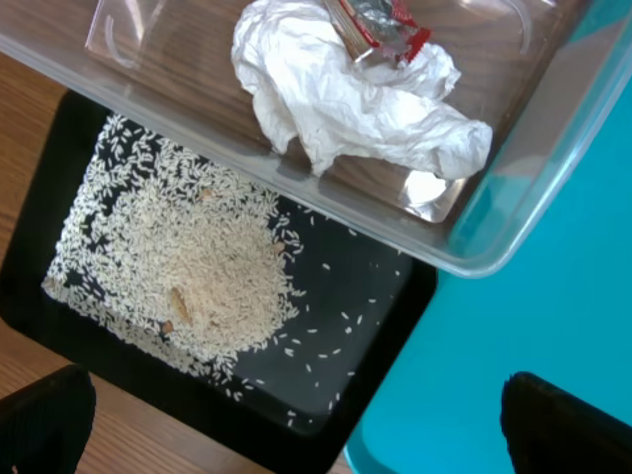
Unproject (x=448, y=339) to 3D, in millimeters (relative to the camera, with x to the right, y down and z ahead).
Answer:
(94, 73, 307)

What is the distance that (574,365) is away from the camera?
301mm

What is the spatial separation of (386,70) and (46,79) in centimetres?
25.3

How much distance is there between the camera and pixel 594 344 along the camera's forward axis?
0.977 ft

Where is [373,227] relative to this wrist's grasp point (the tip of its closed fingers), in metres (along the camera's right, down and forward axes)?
(0.033, -0.039, 0.121)

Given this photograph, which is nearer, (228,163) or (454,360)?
(228,163)

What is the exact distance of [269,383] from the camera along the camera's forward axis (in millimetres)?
327

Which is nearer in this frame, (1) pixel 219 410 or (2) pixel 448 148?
(2) pixel 448 148

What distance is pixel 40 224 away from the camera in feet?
1.00

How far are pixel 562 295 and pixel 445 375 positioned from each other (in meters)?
0.10

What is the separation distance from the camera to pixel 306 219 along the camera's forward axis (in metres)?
0.31

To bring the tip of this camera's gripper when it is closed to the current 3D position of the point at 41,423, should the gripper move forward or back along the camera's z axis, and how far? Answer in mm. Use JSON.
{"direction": "back", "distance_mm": 21}

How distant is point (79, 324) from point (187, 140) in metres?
0.20

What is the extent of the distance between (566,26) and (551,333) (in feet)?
0.66

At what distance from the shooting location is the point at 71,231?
1.066ft

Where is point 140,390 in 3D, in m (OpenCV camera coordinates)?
(-0.131, 0.114, 0.312)

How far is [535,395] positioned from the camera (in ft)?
0.28

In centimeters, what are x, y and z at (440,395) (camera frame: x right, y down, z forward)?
(9.0, 11.6, 31.3)

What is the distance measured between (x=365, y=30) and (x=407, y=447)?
0.29 meters

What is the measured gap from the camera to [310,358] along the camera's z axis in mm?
320

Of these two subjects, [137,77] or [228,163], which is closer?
[228,163]

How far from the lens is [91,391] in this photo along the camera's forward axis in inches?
3.65

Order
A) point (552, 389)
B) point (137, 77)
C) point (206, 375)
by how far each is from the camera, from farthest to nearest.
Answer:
point (206, 375), point (137, 77), point (552, 389)

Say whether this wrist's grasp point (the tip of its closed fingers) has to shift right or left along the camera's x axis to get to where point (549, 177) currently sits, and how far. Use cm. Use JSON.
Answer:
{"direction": "right", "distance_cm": 11.0}

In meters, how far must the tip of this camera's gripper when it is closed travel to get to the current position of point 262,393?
0.25

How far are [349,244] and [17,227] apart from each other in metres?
0.23

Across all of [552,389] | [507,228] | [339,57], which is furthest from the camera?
[339,57]
